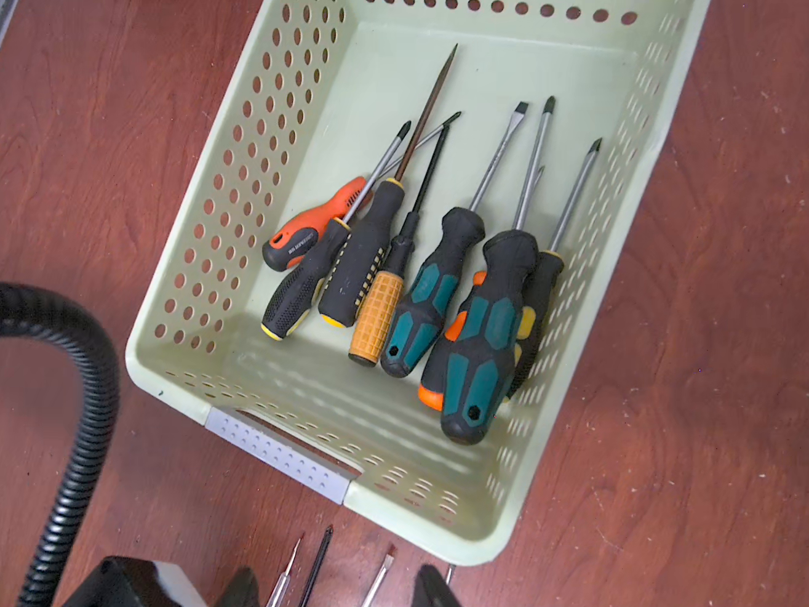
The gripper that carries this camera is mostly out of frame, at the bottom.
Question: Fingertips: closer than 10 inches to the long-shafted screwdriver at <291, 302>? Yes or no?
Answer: yes

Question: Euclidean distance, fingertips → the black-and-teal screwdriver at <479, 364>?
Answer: 5.1 inches

